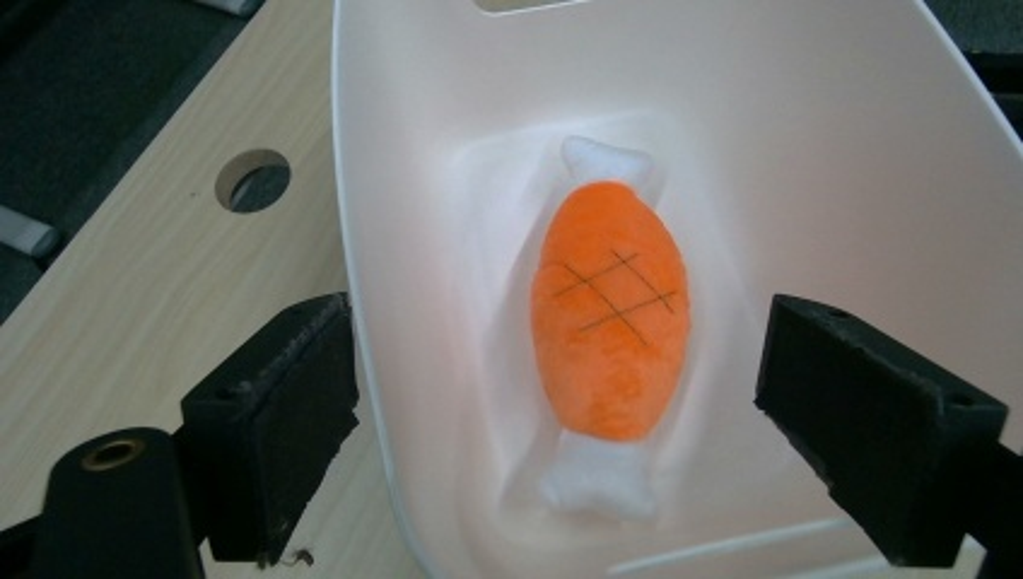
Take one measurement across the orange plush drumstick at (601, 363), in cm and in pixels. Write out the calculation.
Real size ~ 17.7 cm
Edges: (577, 508), (636, 153)
Apparent size = sqrt((636 - 577)**2 + (508 - 153)**2) = 360 px
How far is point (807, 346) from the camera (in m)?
0.086
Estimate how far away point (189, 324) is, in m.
0.301
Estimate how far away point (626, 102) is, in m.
0.322
